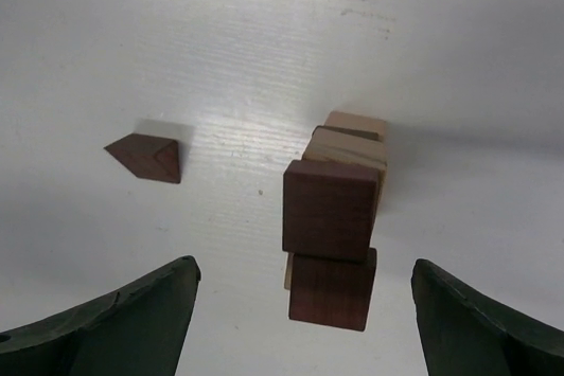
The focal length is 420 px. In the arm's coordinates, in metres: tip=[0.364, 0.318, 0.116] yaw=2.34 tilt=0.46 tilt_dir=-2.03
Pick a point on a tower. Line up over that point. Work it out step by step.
Tower: pixel (331, 214)
Going straight down, the gripper lands at: (303, 268)
Error right in the picture: about 0.010 m
Error up in the picture: about 0.024 m
Picture right, in the arm's axes = (cos(yaw), sin(yaw)) = (cos(2.34), sin(2.34)) = (-0.696, 0.718)
Picture up, in the arm's axes = (-sin(yaw), cos(yaw)) = (-0.718, -0.696)
Move = error right * picture right + error up * picture up = 0.010 * (-0.696, 0.718) + 0.024 * (-0.718, -0.696) = (-0.024, -0.010) m
Goal = tip + move = (0.364, 0.318) + (-0.024, -0.010) = (0.340, 0.308) m
Length of the move = sqrt((-0.024)^2 + (-0.010)^2) = 0.026 m
Lined up before the move (within 0.02 m)? 0.026 >= 0.02, so no
